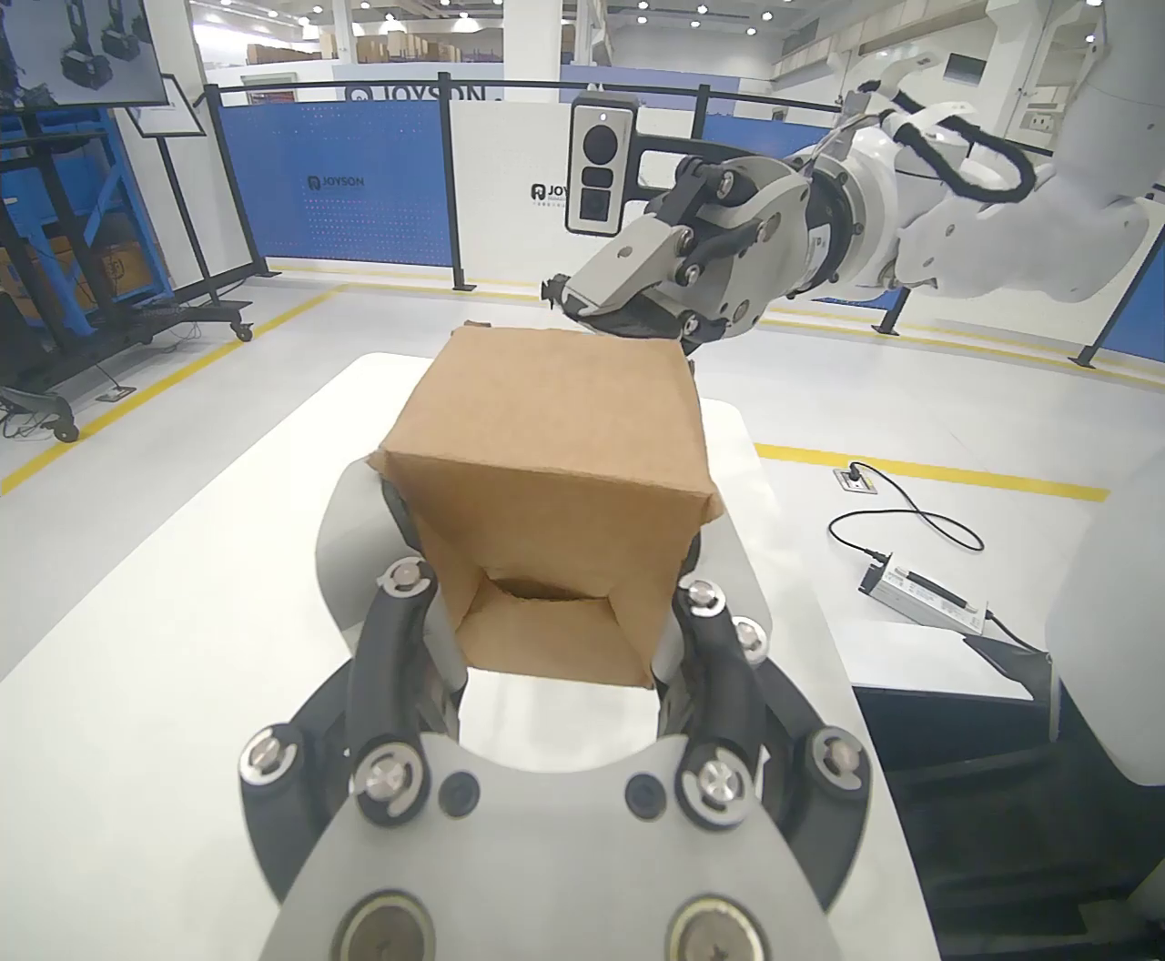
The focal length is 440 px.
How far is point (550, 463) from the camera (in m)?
0.101
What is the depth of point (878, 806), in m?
0.257
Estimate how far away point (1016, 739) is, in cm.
53.0
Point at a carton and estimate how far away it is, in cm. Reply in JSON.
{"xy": [555, 410], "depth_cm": 11.4}
